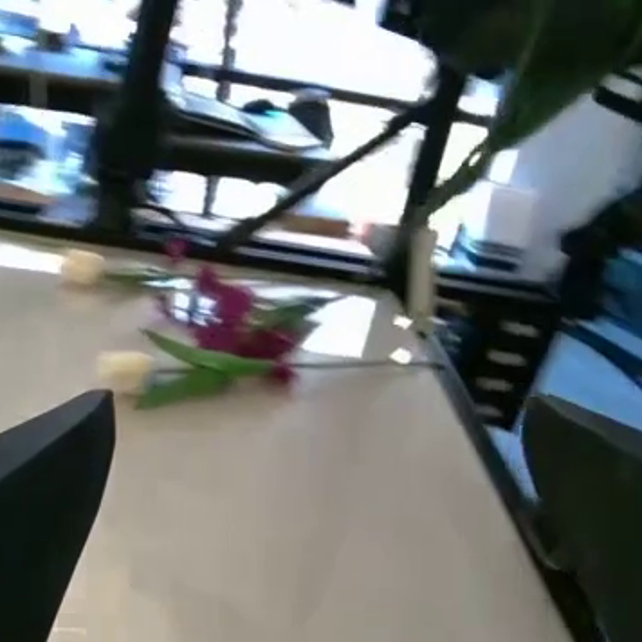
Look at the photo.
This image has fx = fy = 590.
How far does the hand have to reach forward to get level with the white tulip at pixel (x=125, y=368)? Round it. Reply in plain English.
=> The forward offset of the white tulip at pixel (x=125, y=368) from the gripper's fingertips along the tool axis is 0.30 m.
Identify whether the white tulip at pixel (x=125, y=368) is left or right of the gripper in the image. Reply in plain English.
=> To bring the tool in line with the white tulip at pixel (x=125, y=368), nudge it left.
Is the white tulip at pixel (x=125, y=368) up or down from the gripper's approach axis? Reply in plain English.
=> For pointing at the white tulip at pixel (x=125, y=368), the required vertical shift in the end effector's frame is down.
